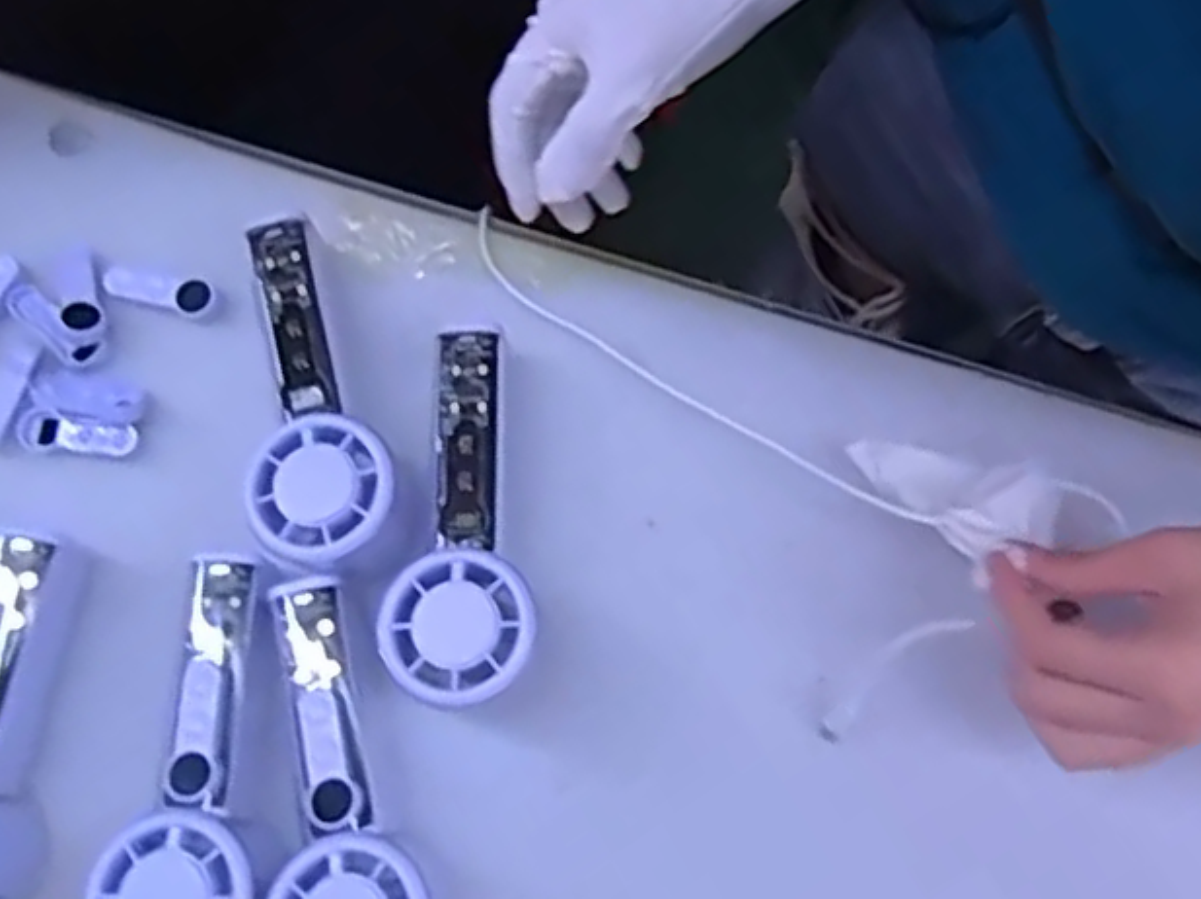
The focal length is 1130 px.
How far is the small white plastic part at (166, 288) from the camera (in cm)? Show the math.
Opposite edges: (101, 283), (217, 300)
Real size ≈ 5.2 cm
Size in the image = √((217 - 101)² + (300 - 283)²) = 117 px
Distance = focal length × real size / size in the image = 1130 × 5.2 / 117 = 50.2 cm
